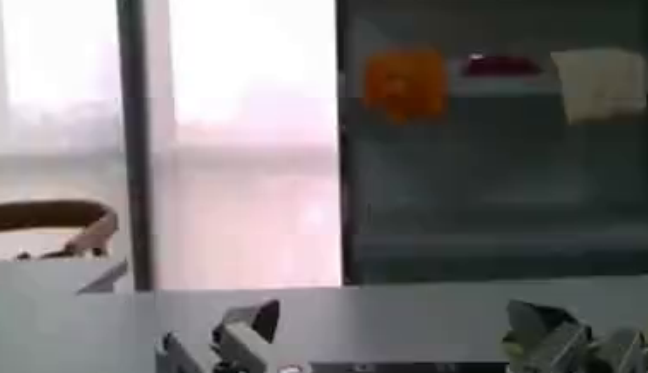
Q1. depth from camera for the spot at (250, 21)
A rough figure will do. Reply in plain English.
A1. In this image, the depth of the spot at (250, 21) is roughly 181 cm.

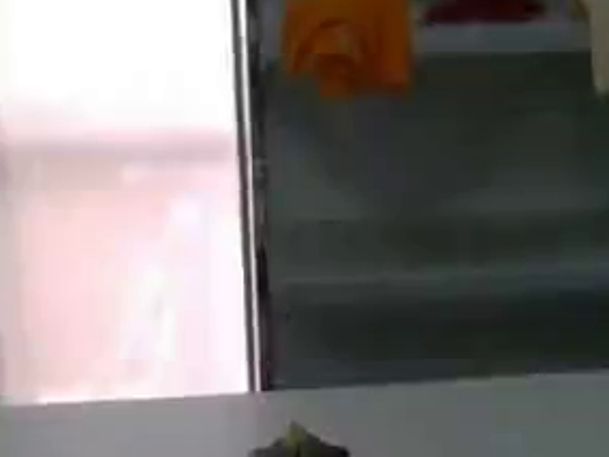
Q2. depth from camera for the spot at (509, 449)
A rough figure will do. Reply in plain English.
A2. In this image, the depth of the spot at (509, 449) is roughly 46 cm.

